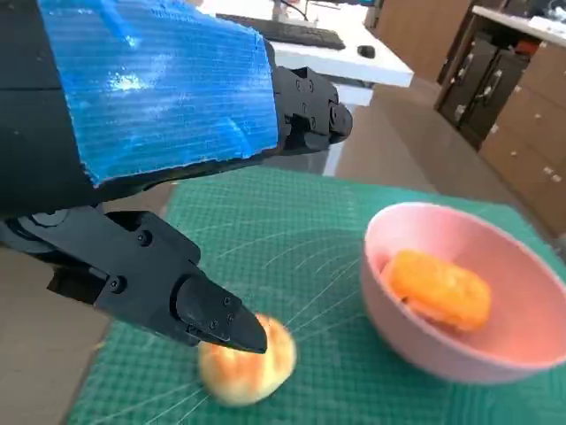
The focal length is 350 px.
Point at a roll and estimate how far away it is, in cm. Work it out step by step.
Position in the image: (251, 359)
Endpoints: (205, 385), (293, 339)
Apparent size = √((293 - 205)² + (385 - 339)²) = 99 px
True size ≈ 7.6 cm
Depth = focal length × true size / apparent size = 350 × 7.6 / 99 = 26.9 cm
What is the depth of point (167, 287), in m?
0.090
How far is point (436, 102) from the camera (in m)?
3.372
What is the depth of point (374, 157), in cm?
228.4
